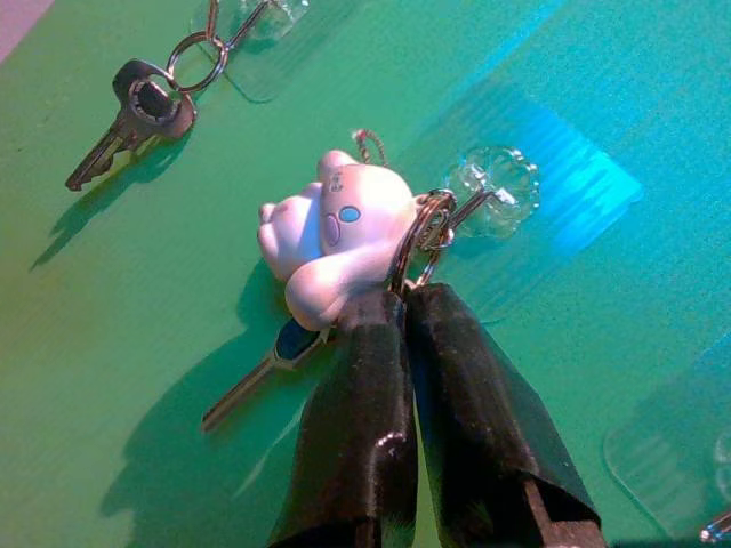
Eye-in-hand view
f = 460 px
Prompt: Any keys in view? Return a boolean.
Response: true

